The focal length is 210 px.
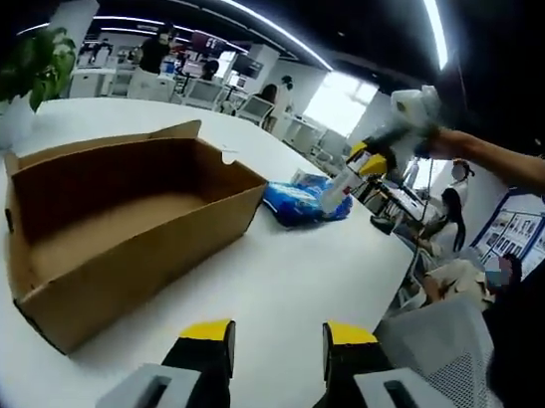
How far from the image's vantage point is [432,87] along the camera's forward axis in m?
0.215

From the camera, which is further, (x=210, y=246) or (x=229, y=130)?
(x=229, y=130)

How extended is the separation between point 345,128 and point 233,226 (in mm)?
4656

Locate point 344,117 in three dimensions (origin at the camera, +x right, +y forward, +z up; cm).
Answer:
(157.4, 423.3, 196.2)

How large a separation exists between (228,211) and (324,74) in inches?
211.85

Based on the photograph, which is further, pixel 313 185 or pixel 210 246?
pixel 313 185

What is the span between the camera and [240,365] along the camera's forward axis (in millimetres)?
147

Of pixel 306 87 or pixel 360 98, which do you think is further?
pixel 306 87

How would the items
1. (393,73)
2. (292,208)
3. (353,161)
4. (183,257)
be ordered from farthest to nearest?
(393,73)
(292,208)
(353,161)
(183,257)

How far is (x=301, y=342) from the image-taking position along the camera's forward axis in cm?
19.3

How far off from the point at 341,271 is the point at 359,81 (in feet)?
16.378

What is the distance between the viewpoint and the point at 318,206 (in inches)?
16.13

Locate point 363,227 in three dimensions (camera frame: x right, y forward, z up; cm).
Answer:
(26.9, 57.9, -6.6)

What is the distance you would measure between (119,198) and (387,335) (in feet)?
1.489

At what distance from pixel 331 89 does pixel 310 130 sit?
1312mm

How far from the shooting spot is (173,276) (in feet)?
0.629

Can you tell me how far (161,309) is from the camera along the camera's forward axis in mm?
161

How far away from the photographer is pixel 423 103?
228 mm

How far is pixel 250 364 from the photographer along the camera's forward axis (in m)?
0.151

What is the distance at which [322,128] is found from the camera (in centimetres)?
441.8

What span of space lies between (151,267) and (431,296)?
3.336 ft

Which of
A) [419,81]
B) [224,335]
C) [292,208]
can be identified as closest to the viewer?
[224,335]

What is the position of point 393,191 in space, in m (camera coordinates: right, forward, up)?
(0.559, 0.864, 0.070)
